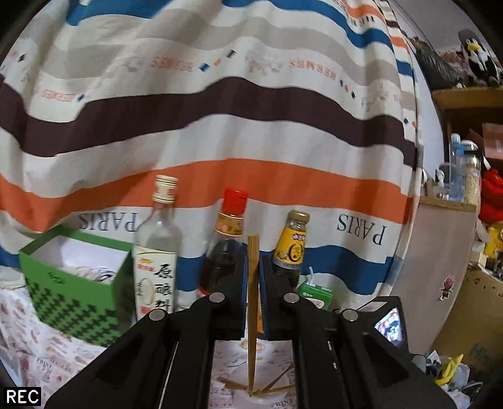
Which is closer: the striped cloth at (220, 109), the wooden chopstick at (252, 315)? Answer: wooden chopstick
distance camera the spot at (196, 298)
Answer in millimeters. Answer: 289
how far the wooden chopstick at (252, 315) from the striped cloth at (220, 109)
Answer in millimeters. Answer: 251
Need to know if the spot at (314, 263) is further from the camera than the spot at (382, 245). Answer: Yes.
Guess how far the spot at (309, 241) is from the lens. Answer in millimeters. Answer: 341
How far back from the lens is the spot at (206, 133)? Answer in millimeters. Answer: 248
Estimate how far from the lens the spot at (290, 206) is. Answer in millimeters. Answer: 298
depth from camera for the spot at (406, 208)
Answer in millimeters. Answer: 332
